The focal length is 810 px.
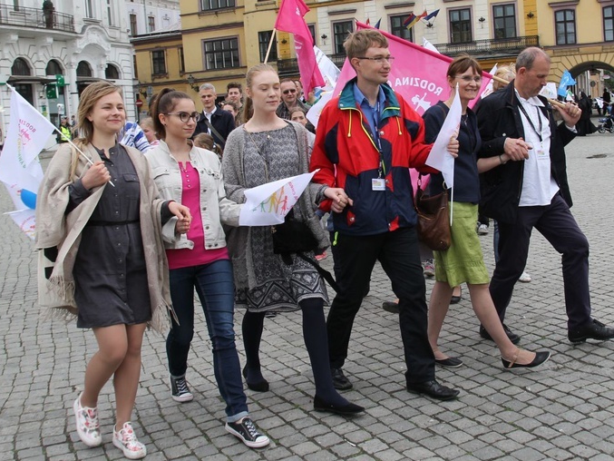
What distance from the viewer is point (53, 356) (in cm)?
592

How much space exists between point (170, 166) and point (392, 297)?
341cm

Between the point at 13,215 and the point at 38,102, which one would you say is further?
the point at 38,102

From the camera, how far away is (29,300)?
790 cm

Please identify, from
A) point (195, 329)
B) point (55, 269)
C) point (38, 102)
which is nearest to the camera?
point (55, 269)

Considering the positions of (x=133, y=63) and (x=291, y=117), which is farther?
(x=133, y=63)

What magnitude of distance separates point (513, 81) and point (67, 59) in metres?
47.6

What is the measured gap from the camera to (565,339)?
5.55 meters

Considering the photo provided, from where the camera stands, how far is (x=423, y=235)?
483 cm

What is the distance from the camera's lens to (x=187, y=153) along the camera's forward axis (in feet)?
14.5

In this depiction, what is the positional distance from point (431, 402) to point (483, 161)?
64.3 inches

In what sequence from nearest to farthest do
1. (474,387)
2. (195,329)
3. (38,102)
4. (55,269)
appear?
(55,269), (474,387), (195,329), (38,102)

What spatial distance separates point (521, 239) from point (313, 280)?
1637 mm

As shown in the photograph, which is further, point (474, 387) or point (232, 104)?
point (232, 104)

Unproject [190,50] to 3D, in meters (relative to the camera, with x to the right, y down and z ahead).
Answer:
(-8.62, -13.37, 60.08)

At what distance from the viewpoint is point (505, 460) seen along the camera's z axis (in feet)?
12.2

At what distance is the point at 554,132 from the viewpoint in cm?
543

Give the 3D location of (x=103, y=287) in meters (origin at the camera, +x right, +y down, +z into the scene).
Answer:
(-0.99, 0.28, 3.94)

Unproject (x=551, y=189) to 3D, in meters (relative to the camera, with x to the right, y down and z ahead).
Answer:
(1.61, -0.27, 5.34)

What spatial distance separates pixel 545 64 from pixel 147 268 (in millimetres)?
2882

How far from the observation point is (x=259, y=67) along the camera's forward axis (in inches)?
182

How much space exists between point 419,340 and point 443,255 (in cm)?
67

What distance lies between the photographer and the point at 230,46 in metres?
58.9
